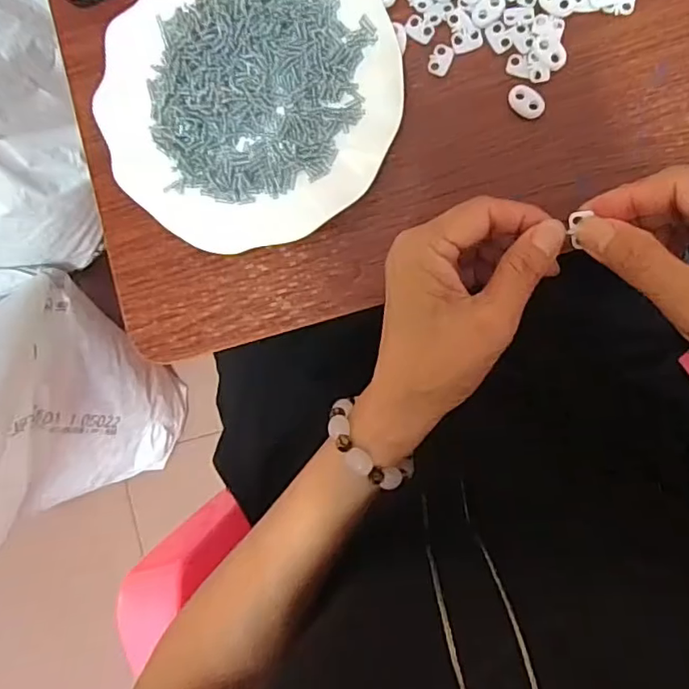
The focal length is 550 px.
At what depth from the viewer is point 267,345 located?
18.51 inches

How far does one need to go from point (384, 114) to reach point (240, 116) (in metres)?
0.093

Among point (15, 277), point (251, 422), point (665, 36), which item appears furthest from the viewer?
point (15, 277)

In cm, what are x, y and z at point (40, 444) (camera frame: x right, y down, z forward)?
(-36.8, 11.7, 74.6)

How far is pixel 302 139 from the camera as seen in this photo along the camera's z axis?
0.333m

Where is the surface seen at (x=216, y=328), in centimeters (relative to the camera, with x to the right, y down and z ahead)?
(-8.0, -1.2, 36.7)

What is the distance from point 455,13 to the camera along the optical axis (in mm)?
311

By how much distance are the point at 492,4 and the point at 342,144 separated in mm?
125

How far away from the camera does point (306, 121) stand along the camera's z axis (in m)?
0.332

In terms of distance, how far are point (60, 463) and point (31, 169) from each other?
1.220ft

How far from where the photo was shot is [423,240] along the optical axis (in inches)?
9.74

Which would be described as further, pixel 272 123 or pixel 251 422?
pixel 251 422

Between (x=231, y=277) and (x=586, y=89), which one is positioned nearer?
(x=586, y=89)

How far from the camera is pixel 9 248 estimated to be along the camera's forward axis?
0.722m

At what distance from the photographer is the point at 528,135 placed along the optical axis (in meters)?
0.313

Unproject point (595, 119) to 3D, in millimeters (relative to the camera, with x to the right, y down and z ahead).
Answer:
(150, -134, 302)

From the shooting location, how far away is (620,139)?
301mm

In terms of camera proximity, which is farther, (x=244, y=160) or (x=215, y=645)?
(x=244, y=160)

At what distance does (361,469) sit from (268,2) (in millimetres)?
280

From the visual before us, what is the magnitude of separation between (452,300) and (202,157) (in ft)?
0.636

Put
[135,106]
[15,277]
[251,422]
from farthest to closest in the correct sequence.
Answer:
[15,277]
[251,422]
[135,106]

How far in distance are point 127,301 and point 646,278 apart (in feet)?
1.004

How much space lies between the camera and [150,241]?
1.211 ft
